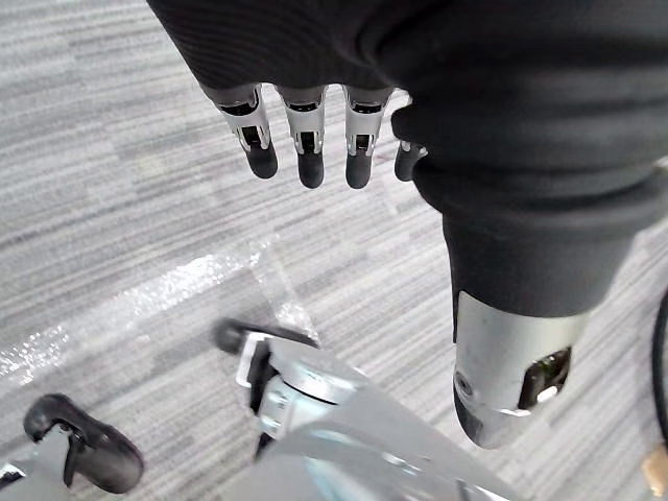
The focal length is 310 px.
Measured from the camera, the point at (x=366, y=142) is 161 millimeters away.
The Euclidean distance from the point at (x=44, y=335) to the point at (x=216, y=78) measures 586 millimeters.
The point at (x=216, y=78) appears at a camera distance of 93 millimeters.
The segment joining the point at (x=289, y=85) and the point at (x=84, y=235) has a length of 564 millimeters.
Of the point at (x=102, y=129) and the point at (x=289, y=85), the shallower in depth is the point at (x=289, y=85).
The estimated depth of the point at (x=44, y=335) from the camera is 475 millimeters.
